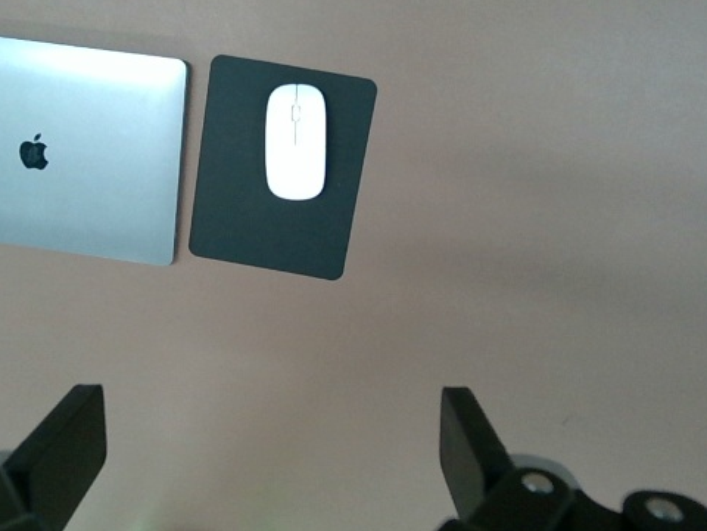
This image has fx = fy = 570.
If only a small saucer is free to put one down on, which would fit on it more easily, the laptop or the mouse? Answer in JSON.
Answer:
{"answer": "the mouse"}
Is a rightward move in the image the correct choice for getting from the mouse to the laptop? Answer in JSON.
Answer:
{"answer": "no"}
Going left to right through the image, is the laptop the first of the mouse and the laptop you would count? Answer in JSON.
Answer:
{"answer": "yes"}
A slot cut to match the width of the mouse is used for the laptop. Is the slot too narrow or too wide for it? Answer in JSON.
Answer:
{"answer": "too narrow"}
